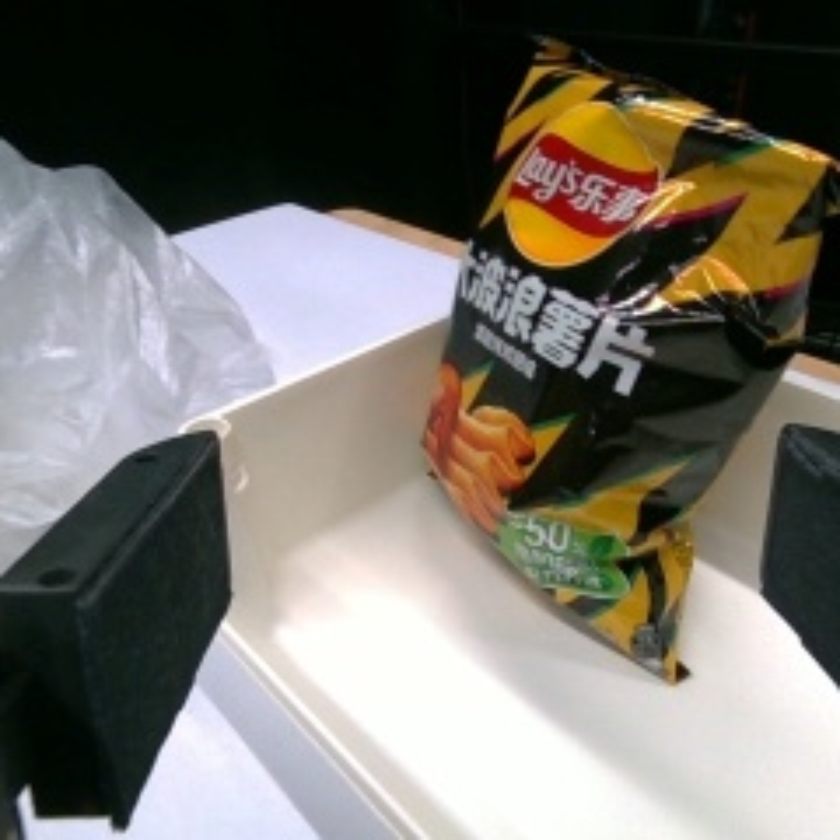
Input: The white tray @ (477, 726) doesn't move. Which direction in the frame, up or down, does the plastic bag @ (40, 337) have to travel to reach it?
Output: down
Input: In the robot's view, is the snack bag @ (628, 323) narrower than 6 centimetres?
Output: no
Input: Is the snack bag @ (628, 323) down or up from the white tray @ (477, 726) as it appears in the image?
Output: up
